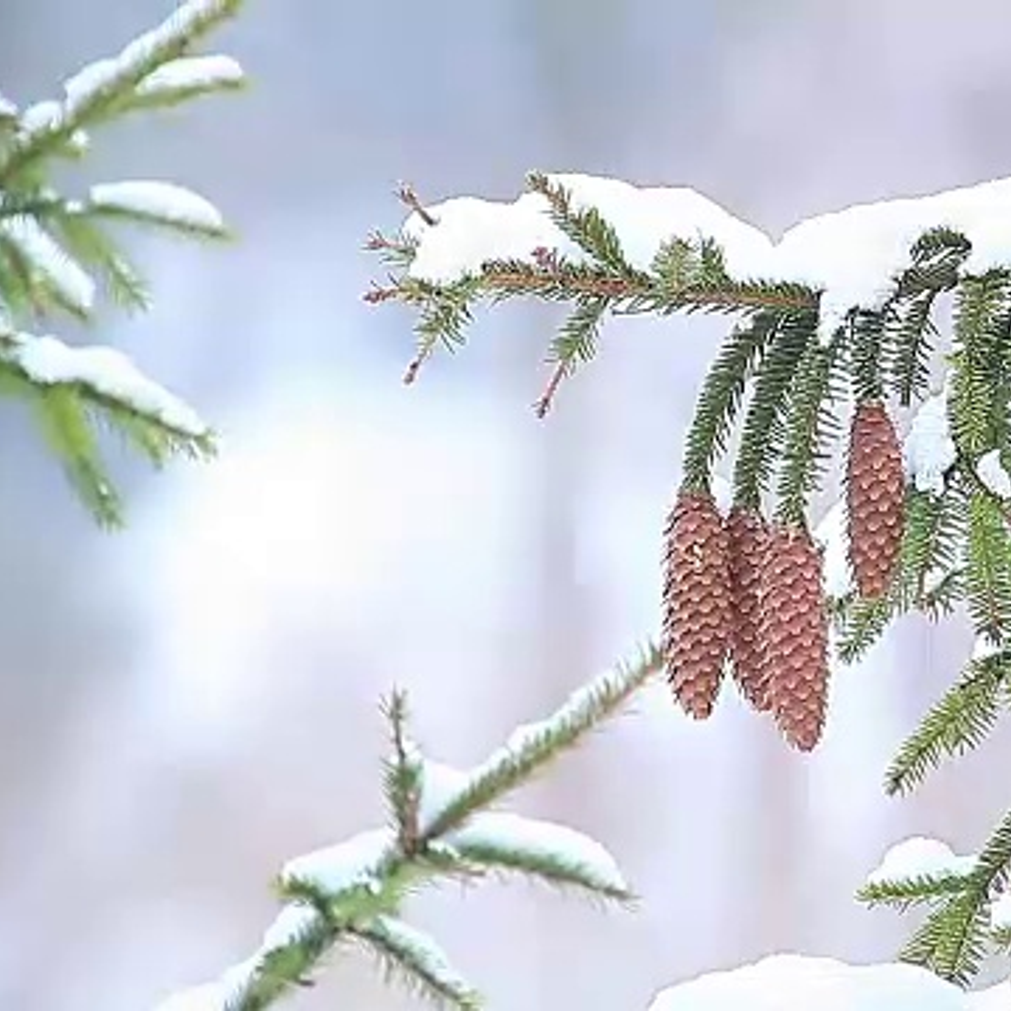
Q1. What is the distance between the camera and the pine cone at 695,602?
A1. It's about 158.0 centimeters away.

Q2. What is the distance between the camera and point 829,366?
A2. It's about 165.1 centimeters away.

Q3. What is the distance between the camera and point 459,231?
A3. It's about 162.5 centimeters away.

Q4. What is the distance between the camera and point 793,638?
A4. It's about 155.6 centimeters away.

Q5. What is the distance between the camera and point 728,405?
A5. It's about 166.7 centimeters away.

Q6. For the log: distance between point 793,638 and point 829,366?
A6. 17.6 centimeters or so.

